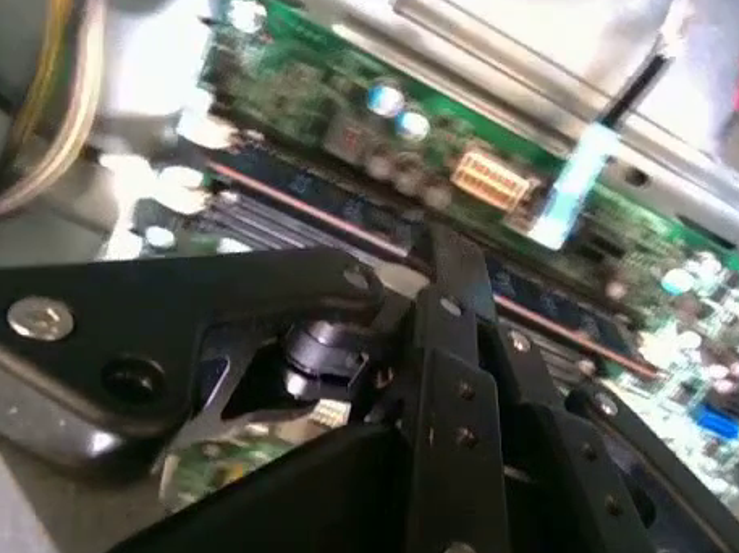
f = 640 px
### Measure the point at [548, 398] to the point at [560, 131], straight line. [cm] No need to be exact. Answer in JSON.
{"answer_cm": 11}

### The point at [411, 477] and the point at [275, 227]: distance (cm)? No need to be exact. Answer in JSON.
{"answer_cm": 13}

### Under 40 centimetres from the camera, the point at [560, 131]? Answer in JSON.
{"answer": true}

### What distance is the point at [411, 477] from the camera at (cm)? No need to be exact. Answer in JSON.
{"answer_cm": 7}

